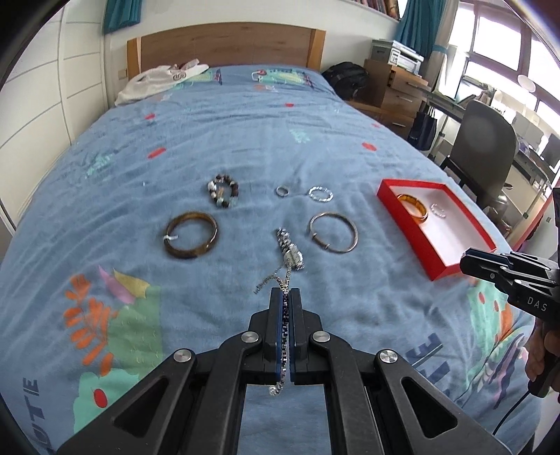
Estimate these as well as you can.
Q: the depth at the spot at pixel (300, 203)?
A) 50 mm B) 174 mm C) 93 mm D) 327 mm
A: D
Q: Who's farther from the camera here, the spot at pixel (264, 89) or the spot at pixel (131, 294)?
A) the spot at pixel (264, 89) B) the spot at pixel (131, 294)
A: A
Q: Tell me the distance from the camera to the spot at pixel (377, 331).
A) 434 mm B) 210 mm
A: B
